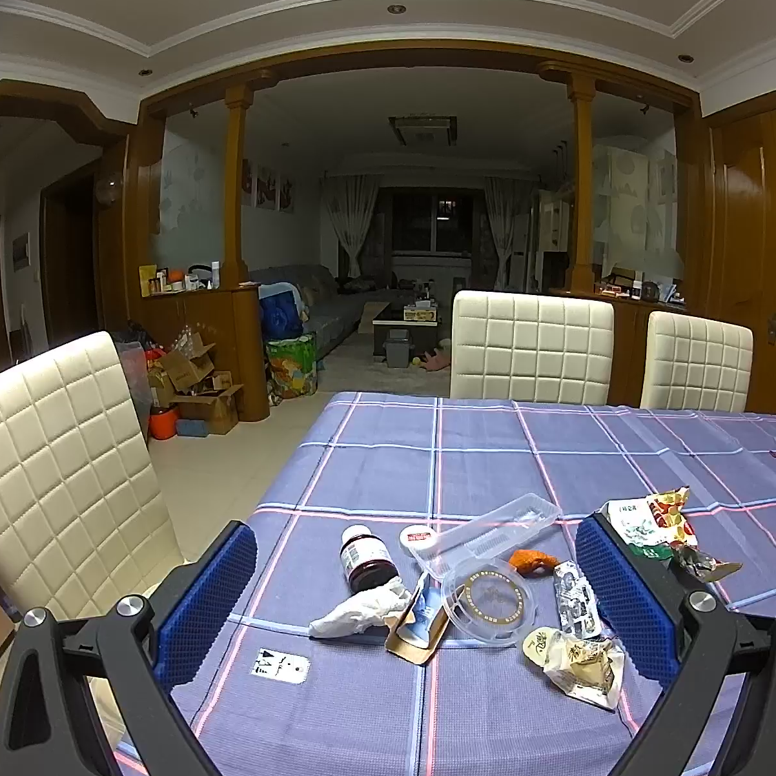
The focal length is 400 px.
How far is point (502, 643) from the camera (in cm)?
27.6
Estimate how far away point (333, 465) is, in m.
0.535
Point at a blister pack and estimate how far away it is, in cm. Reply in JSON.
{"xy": [574, 601], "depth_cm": 28.6}
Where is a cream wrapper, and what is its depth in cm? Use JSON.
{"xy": [580, 665], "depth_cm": 22.3}
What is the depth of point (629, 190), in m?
2.036
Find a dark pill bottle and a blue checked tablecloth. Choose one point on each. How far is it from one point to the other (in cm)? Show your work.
Dark pill bottle: at (365, 557), depth ≈ 31.6 cm
Blue checked tablecloth: at (480, 447), depth ≈ 59.5 cm
Offset across the image ≈ 15.5 cm
Depth offset = 59.5 - 31.6 = 27.9 cm
Straight-line distance = sqrt(offset across the image^2 + depth offset^2) = sqrt(15.5^2 + 27.9^2) = 31.9 cm
